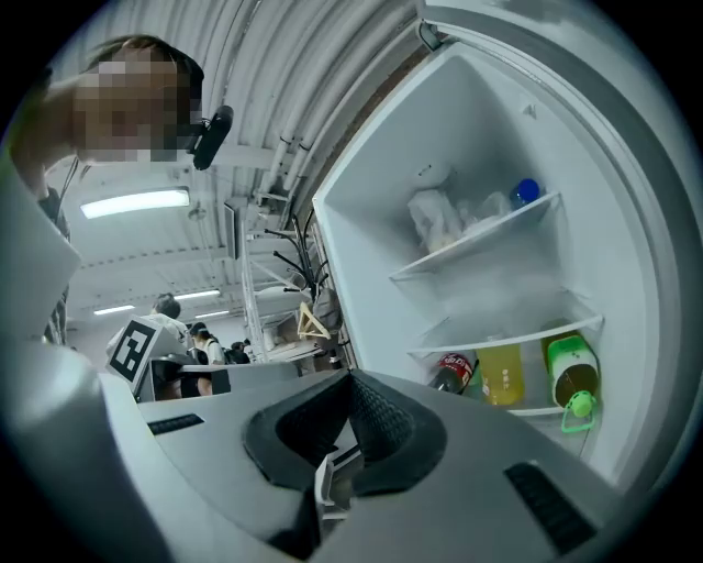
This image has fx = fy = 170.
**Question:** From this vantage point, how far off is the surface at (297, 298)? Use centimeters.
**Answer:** Looks like 151.5 cm.

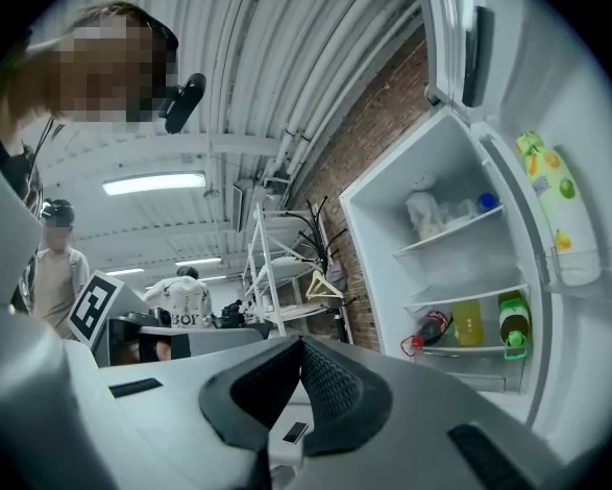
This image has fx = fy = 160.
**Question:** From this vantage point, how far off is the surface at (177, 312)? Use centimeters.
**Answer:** Looks like 93.8 cm.

